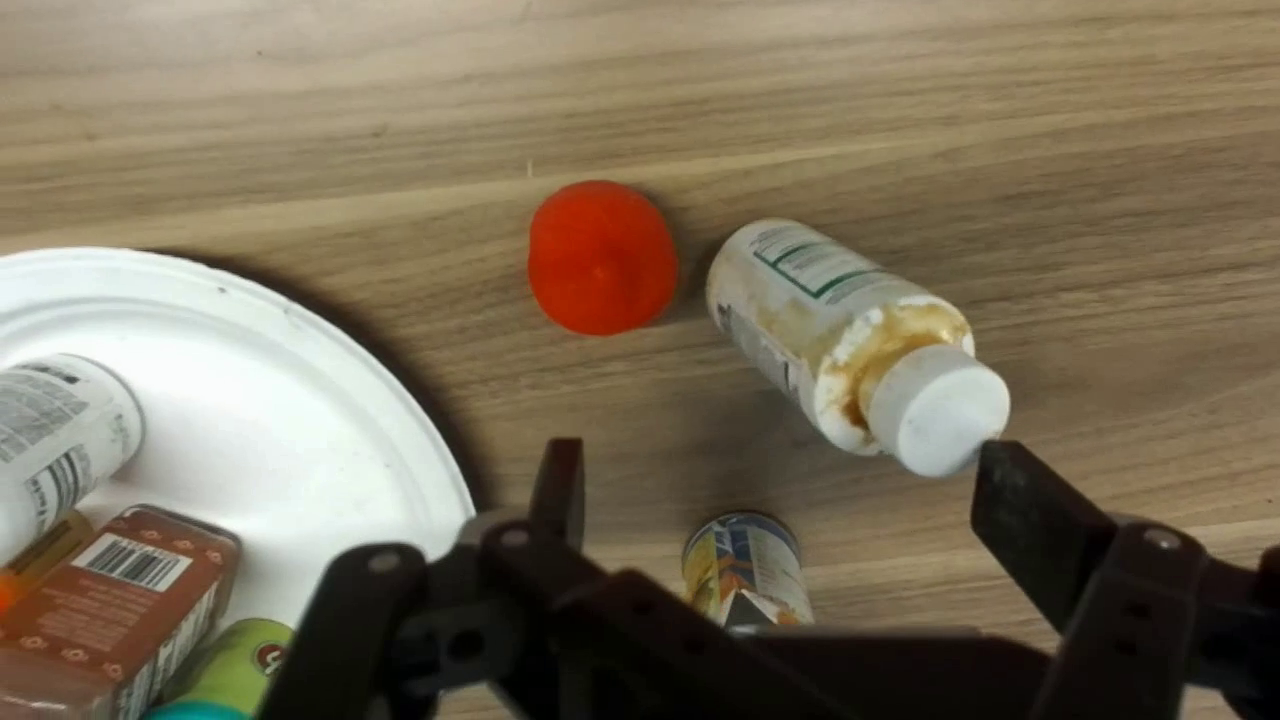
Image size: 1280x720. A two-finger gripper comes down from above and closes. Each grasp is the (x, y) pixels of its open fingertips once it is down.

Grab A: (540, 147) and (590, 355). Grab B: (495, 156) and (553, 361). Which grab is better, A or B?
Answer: A

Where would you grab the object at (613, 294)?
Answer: [[590, 129], [611, 358]]

